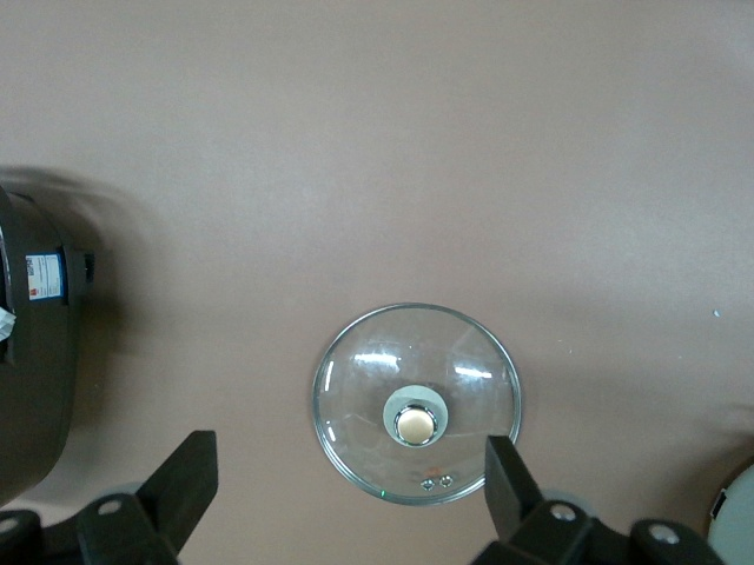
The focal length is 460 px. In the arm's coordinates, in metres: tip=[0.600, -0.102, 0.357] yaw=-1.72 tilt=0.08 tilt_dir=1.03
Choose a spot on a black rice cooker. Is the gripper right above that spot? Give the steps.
Black rice cooker: at (34, 353)
Where the gripper would land: (396, 324)
Gap right in the picture ≈ -0.350 m
Gap up in the picture ≈ -0.013 m
Picture right, in the arm's axes = (cos(yaw), sin(yaw)) = (cos(-1.72), sin(-1.72)) = (-0.149, -0.989)
Picture up, in the arm's axes = (-sin(yaw), cos(yaw)) = (0.989, -0.149)
Move = gap right * picture right + gap up * picture up = -0.350 * (-0.149, -0.989) + (-0.013) * (0.989, -0.149) = (0.039, 0.348) m
Target = tip + move = (0.600, -0.102) + (0.039, 0.348) = (0.639, 0.246) m
Length of the move = sqrt(0.039^2 + 0.348^2) = 0.350 m
Lined up (within 0.02 m)? 0.350 >= 0.02, so no
